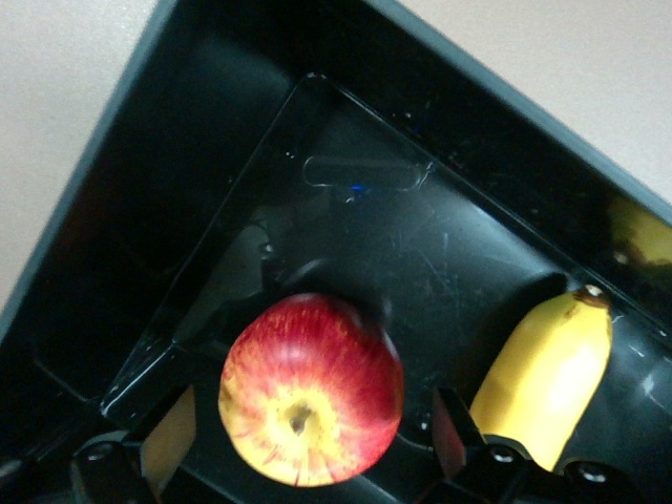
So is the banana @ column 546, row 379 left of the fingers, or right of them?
Right
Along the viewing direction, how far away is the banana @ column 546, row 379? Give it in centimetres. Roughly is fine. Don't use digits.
Seventeen centimetres
